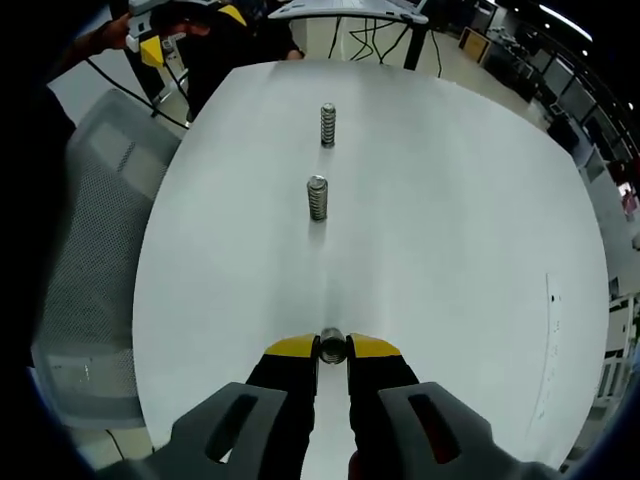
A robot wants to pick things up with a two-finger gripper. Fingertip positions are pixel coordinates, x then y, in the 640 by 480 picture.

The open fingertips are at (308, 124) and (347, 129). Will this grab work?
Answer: Yes

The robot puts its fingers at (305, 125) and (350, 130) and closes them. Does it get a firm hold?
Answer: Yes

